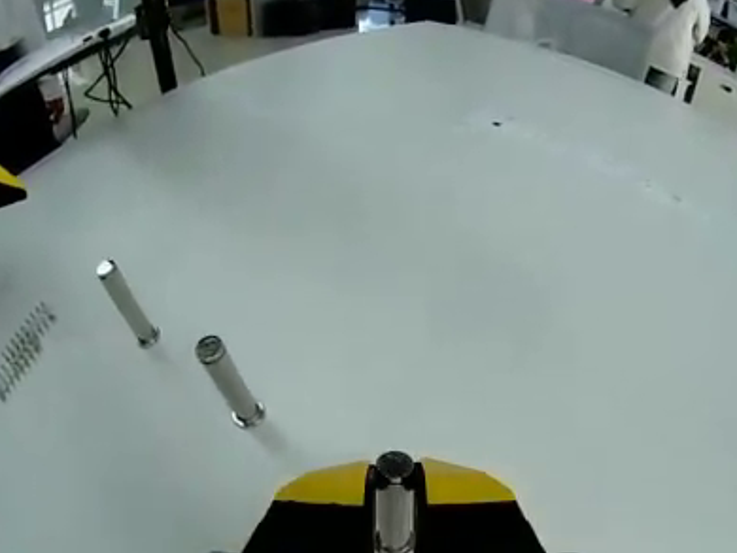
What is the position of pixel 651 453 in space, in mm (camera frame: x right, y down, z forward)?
(147, 92, 154)

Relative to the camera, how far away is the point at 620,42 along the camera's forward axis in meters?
0.728

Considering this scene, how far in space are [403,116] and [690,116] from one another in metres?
0.683

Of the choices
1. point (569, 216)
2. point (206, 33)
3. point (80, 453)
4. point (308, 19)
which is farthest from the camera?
point (206, 33)

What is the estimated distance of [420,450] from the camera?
0.555ft

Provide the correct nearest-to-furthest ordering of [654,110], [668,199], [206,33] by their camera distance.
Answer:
[668,199]
[654,110]
[206,33]

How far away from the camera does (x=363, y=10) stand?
4517mm

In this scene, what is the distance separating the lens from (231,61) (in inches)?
134.40

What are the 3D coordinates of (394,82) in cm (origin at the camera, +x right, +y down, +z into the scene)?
(3.6, -28.5, 53.6)

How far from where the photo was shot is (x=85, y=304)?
0.235 m

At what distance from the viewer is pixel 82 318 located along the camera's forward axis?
22.6 cm

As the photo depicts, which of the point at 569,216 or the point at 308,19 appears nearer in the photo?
the point at 569,216

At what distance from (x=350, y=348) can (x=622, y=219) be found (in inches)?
10.42

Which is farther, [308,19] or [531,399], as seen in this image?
[308,19]

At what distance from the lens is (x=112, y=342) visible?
0.212 metres

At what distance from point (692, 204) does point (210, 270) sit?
473 millimetres

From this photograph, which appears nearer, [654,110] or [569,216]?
[569,216]

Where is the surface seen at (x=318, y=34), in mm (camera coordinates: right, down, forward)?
(-635, -2986, 4266)

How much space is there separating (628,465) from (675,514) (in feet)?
0.136

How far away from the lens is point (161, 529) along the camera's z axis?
0.137 m

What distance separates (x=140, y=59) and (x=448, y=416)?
4.687 meters

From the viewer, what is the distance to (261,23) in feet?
14.355

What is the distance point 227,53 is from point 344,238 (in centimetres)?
444.1
